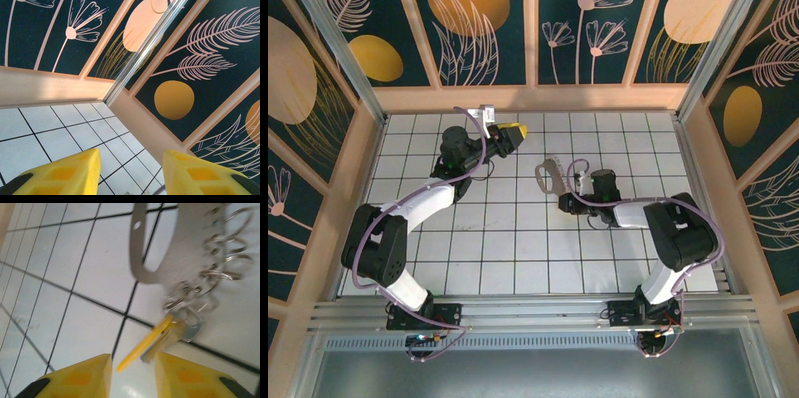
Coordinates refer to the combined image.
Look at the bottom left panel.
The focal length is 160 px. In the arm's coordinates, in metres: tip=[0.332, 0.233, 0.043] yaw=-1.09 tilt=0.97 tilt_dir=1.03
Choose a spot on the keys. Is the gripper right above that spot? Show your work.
Keys: pixel (147, 343)
Going straight down, the gripper lands at: (159, 359)
Offset right in the image ~ -0.008 m
Offset up in the image ~ 0.012 m
Image right, in the arm's axes = (cos(yaw), sin(yaw)) = (cos(-1.09), sin(-1.09)) = (0.462, -0.887)
Image up, in the arm's axes = (-sin(yaw), cos(yaw)) = (0.887, 0.462)
Move = offset right * image right + offset up * image up = -0.008 * (0.462, -0.887) + 0.012 * (0.887, 0.462) = (0.007, 0.013) m
Target = tip + move = (0.332, 0.233) + (0.007, 0.013) = (0.339, 0.246) m
Length of the move = sqrt(0.007**2 + 0.013**2) = 0.015 m
Lined up (within 0.02 m)? 0.015 < 0.02, so yes
